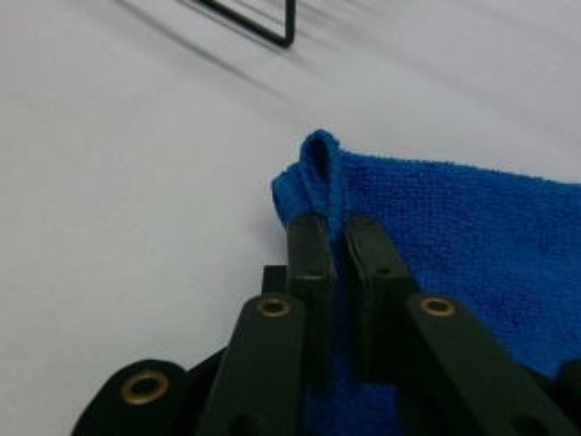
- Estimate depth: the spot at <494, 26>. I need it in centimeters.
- Approximately 19.3 cm
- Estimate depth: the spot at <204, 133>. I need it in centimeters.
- Approximately 15.5 cm
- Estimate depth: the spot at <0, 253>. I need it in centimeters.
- Approximately 12.8 cm
